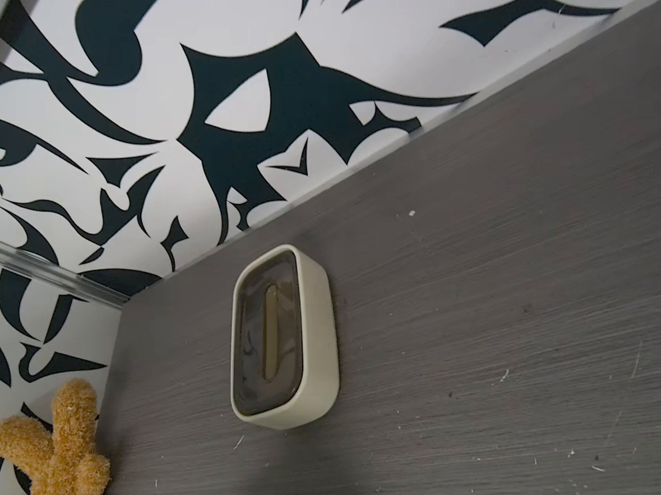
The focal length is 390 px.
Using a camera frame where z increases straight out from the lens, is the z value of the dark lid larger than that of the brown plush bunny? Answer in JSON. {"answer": "no"}
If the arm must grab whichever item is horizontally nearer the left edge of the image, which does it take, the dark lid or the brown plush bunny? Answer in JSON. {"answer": "the brown plush bunny"}
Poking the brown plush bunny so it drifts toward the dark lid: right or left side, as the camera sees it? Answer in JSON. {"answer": "left"}
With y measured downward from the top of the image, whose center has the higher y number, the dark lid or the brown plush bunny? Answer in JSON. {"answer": "the brown plush bunny"}
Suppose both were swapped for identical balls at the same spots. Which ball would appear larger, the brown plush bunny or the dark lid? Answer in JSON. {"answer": "the dark lid"}
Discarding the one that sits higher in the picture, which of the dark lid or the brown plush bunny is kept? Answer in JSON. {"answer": "the brown plush bunny"}
